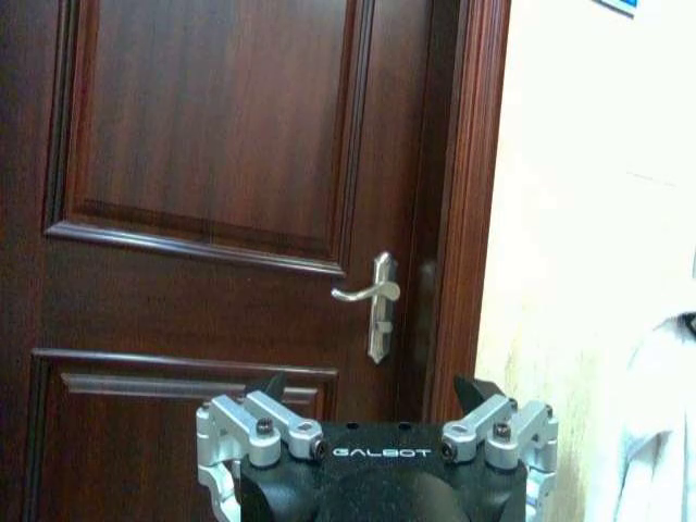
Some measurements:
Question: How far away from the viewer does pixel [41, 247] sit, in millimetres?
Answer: 473mm

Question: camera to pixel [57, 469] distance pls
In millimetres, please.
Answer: 487mm

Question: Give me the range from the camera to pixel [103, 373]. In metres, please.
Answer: 0.495m

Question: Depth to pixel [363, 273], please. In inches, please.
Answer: 23.3in

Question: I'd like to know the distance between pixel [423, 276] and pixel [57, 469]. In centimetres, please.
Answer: 57.3cm

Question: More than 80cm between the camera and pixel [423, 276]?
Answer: no

